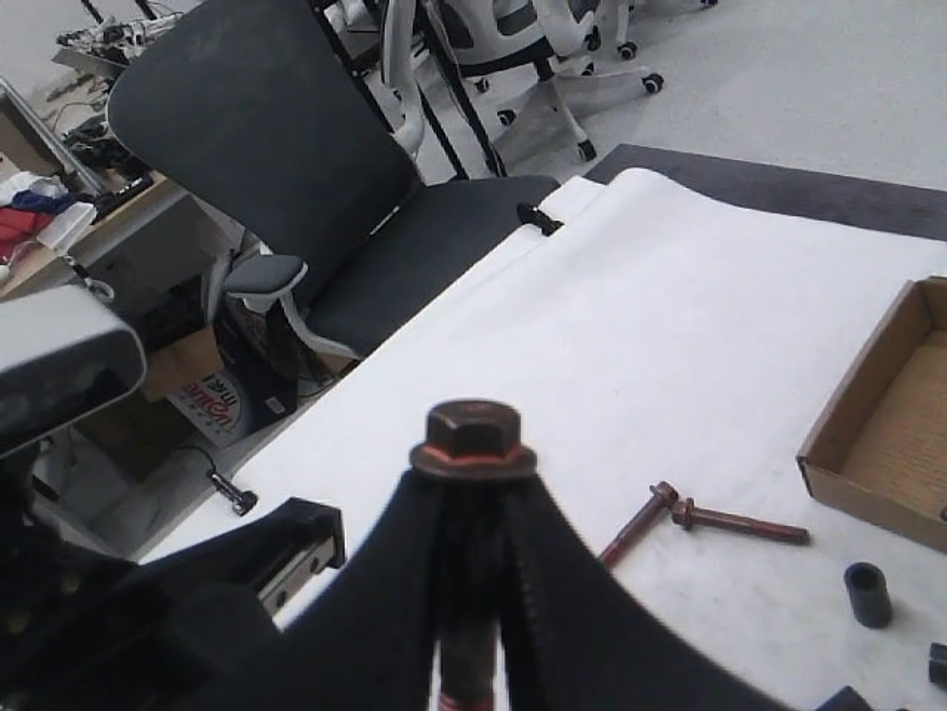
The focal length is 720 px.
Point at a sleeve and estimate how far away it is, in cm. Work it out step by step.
Pixel: (869, 594)
Edges: (859, 561), (877, 629)
Size in the image = sqrt((877 - 859)**2 + (629 - 561)**2) = 70 px
Real size ~ 3.6 cm
Distance from the camera = focal length * real size / size in the image = 720 * 3.6 / 70 = 37.0 cm
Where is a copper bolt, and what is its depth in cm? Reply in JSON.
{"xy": [471, 442], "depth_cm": 10.6}
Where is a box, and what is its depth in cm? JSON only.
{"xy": [888, 430], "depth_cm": 43.0}
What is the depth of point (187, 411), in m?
2.06
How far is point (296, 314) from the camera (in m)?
1.58
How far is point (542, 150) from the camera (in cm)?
255.8
